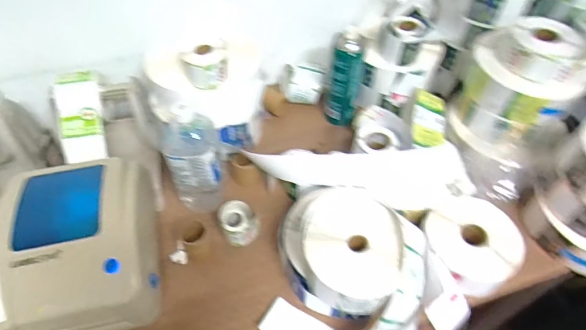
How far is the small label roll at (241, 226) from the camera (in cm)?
68.0
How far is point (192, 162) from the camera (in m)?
0.63
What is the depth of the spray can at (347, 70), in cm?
79.3
